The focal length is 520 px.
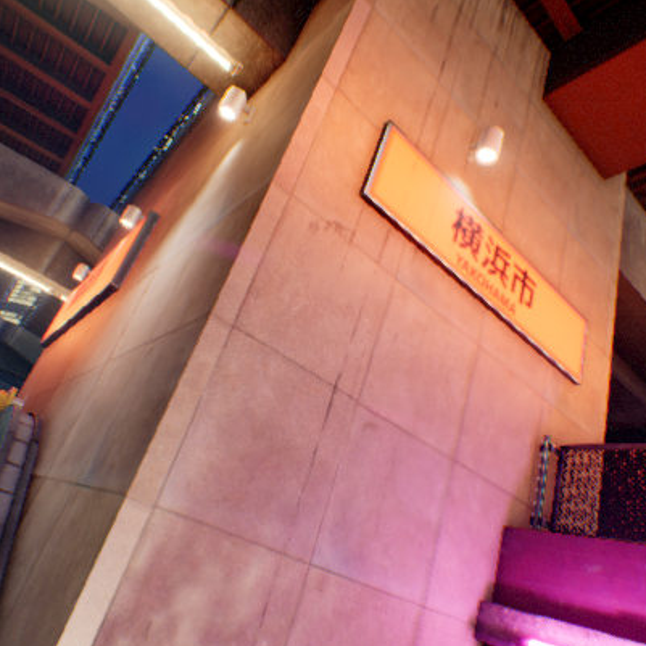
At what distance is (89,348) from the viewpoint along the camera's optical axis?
27.4 ft

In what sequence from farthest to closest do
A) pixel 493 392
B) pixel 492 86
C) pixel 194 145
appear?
pixel 194 145 > pixel 492 86 > pixel 493 392

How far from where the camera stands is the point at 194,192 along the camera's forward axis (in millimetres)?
8244

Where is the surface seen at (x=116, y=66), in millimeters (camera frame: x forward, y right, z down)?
(12891, -5048, -6227)

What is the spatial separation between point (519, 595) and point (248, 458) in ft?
11.5

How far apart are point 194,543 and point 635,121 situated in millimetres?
9050

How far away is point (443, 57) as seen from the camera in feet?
23.3

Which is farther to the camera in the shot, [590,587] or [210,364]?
[590,587]

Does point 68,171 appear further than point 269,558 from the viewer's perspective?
Yes

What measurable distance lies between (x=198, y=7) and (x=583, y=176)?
22.3ft

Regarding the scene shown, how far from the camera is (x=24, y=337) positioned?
117 feet

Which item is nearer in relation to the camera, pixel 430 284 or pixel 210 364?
pixel 210 364

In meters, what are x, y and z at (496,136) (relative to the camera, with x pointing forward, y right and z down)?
(6.73, 2.23, -2.38)

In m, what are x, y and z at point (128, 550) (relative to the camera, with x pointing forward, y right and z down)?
(3.48, -1.34, 1.57)

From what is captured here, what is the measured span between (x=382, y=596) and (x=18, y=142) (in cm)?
1841

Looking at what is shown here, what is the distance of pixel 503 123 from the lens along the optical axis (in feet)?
25.4

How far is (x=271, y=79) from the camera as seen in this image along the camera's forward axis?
8.04 metres

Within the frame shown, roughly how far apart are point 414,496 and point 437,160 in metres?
4.08

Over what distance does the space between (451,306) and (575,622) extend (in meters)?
3.48

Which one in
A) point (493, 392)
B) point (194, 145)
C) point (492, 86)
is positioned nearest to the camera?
point (493, 392)

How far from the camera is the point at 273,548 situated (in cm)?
414

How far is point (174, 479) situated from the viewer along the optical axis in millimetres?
3774

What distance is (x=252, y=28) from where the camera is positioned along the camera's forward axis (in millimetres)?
7516
